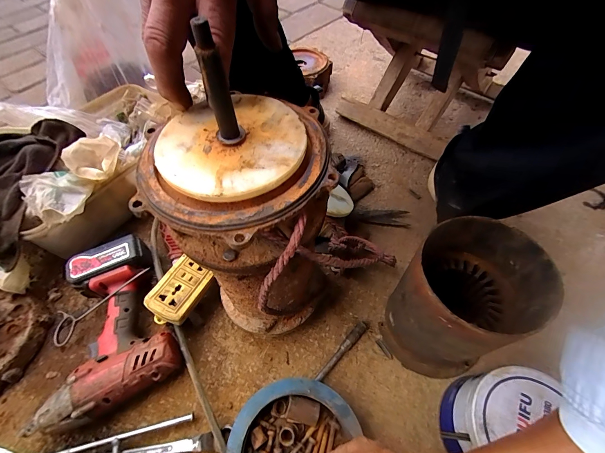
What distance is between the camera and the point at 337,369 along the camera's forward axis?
15.93 inches

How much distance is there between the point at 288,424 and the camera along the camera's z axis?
1.158ft

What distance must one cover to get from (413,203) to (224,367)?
431 mm

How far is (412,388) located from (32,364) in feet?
1.760

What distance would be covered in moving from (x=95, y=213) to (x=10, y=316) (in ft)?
0.596

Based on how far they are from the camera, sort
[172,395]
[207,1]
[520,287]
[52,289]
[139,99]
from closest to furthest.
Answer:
[207,1]
[520,287]
[172,395]
[52,289]
[139,99]

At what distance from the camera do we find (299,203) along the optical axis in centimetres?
19.7

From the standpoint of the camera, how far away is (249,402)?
345mm

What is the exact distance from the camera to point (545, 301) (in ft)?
0.912

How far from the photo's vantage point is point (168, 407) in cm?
38.5

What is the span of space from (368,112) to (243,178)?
551 mm

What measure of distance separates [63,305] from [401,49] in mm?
791

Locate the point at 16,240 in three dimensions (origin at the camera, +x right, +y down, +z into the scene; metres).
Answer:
(-0.408, 0.021, 0.415)

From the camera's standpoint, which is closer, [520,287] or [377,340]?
[520,287]

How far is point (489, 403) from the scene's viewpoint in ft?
0.983

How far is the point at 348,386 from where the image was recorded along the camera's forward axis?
0.394 meters

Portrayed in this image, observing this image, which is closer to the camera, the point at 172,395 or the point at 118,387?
the point at 118,387

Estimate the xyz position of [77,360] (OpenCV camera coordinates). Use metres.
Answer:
(-0.328, 0.195, 0.424)

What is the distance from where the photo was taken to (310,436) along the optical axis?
1.141 ft

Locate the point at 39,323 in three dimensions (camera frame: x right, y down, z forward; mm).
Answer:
(-394, 144, 435)

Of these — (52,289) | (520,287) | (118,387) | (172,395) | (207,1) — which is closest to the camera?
(207,1)

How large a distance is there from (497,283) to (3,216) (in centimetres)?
67.5
